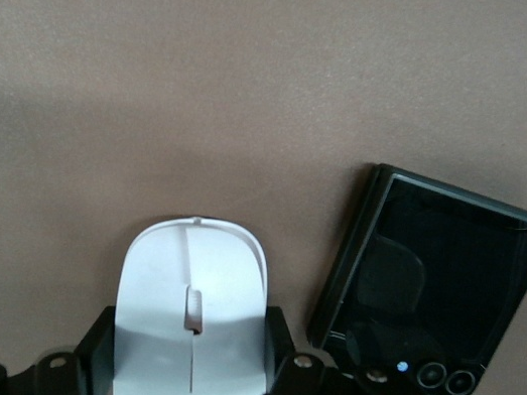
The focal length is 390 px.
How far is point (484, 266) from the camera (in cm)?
14.8
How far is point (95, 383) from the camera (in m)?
0.13
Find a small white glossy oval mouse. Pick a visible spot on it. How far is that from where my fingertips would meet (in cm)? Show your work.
Where the fingertips would meet: at (192, 343), depth ≈ 16.4 cm
Small white glossy oval mouse: at (189, 338), depth ≈ 14.1 cm
Ahead = object depth - fingertip depth = 14.1 - 16.4 = -2.3 cm
Right of the fingertips ≈ 0.1 cm
Down from the fingertips ≈ -1.1 cm
Distance = √(ahead² + right² + down²) = √((-2.3)² + 0.1² + (-1.1)²) = 2.6 cm
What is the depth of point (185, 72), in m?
0.14
